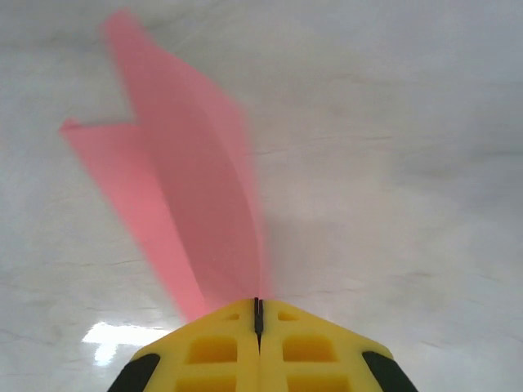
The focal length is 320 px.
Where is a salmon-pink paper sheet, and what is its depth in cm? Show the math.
Pixel: (189, 139)
Endpoints: (114, 206), (243, 121)
Span in the image = √((243 - 114)² + (206 - 121)²) = 154 px
Physical span ≈ 7.8 cm
Distance from the camera = focal length × physical span / span in the image = 320 × 7.8 / 154 = 16.2 cm
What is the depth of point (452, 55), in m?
0.186
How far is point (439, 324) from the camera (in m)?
0.203
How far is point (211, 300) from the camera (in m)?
0.173
